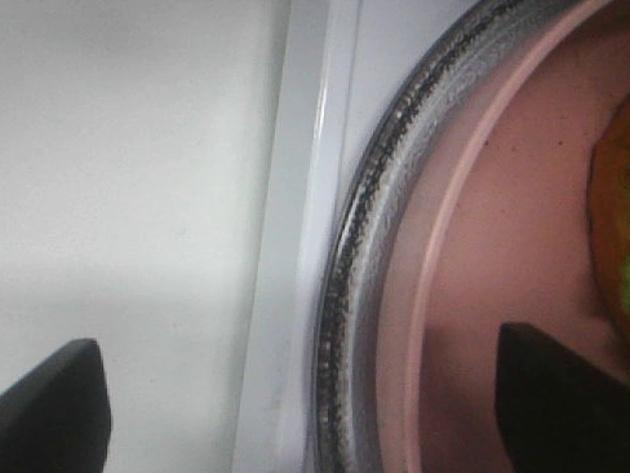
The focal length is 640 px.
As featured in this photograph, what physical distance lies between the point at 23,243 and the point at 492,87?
132mm

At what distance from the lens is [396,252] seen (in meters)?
0.15

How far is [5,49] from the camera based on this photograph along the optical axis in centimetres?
17.6

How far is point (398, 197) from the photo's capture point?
0.523 ft

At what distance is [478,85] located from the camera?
163 millimetres

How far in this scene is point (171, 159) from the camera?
0.647 feet

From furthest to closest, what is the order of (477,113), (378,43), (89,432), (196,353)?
(196,353), (378,43), (477,113), (89,432)

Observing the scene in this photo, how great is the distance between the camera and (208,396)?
8.15 inches

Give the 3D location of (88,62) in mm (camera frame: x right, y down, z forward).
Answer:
(-66, -51, 185)

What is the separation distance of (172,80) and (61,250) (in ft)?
0.20

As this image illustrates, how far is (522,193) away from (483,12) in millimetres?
50

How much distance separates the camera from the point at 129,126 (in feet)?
0.63

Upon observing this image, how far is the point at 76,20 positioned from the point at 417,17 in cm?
9.8

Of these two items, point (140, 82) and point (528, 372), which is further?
point (140, 82)

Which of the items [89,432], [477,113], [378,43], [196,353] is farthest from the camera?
[196,353]

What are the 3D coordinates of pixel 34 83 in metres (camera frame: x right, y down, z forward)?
(-0.079, -0.043, 0.180)

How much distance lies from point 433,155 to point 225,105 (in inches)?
3.10

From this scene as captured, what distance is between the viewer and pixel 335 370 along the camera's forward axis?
16.0 cm

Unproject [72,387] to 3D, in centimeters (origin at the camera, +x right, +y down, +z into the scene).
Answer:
(-3.8, 2.3, 10.1)

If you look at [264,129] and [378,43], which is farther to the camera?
[264,129]

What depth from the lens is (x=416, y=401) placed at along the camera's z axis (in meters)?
0.14

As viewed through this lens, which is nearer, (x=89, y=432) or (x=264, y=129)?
(x=89, y=432)

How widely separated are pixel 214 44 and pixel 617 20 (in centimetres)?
11.5
